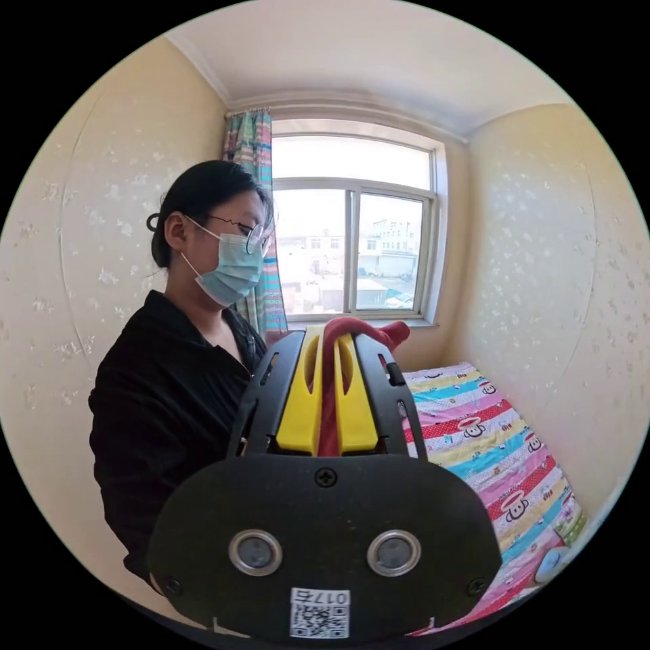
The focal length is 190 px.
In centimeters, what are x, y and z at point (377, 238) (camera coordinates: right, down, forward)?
(49.9, -90.2, 167.1)

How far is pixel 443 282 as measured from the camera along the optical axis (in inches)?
64.56

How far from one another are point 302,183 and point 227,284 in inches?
64.61

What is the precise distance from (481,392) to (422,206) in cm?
181.3

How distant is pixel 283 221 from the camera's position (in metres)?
1.507

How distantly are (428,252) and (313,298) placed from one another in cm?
129.2

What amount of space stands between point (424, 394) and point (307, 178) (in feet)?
6.797

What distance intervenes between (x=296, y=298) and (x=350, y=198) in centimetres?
108.9

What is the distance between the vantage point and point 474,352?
1537mm

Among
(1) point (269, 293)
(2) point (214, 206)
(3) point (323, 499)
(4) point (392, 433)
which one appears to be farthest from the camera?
(1) point (269, 293)

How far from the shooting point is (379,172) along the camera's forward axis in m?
1.416

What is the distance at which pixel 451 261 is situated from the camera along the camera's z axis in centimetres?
154.7

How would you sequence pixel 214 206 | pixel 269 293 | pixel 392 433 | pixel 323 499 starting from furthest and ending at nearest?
pixel 269 293, pixel 214 206, pixel 392 433, pixel 323 499

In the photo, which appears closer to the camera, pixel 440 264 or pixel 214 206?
pixel 214 206

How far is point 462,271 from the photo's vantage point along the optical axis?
1579mm

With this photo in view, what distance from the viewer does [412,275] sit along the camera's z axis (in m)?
1.842

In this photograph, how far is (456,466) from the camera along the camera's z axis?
731 millimetres

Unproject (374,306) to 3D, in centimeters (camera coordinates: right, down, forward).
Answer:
(51.7, -26.9, 195.6)

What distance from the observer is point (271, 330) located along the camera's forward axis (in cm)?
173.9

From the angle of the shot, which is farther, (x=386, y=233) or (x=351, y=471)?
(x=386, y=233)

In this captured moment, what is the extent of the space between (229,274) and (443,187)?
6.792 ft

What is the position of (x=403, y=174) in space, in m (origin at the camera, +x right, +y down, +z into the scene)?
(0.788, -1.590, 1.424)

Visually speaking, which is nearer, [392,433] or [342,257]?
[392,433]
